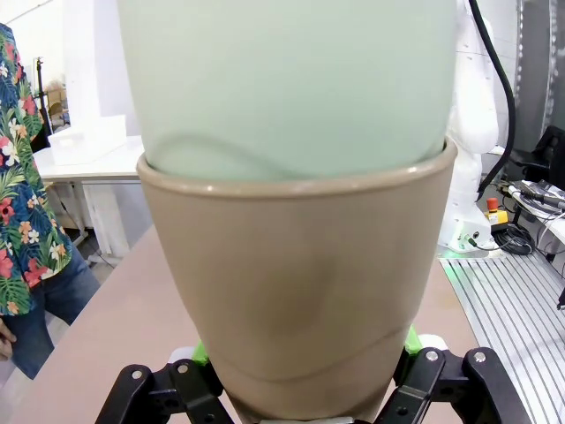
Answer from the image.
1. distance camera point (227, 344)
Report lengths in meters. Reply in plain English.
The depth of point (227, 344) is 0.075 meters.
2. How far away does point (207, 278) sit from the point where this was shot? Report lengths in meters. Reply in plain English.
The estimated depth of point (207, 278) from the camera is 0.064 meters.
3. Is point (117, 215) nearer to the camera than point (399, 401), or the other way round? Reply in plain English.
When point (399, 401) and point (117, 215) are compared by distance to the camera, the closer is point (399, 401).
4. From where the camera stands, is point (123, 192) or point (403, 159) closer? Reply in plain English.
Between point (123, 192) and point (403, 159), the lens is nearest to point (403, 159).
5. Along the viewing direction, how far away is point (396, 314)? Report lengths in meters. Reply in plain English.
The depth of point (396, 314) is 0.072 meters.
